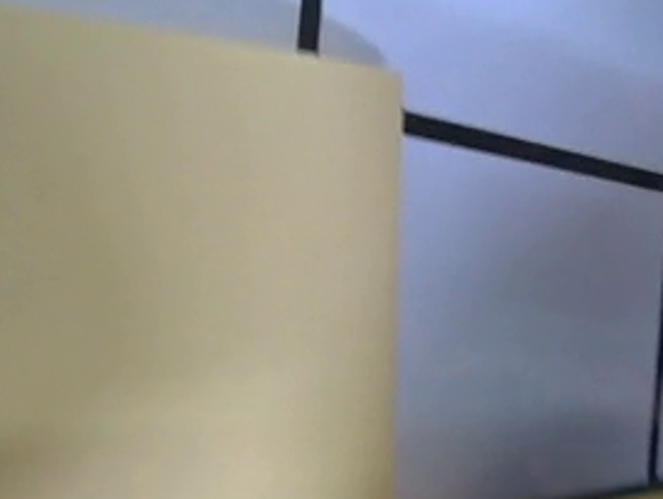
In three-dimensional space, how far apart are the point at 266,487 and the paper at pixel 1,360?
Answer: 4.3 cm
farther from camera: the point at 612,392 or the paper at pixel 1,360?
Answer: The point at 612,392
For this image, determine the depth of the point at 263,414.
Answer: 13.8 cm
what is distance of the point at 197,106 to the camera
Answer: 13.0 cm
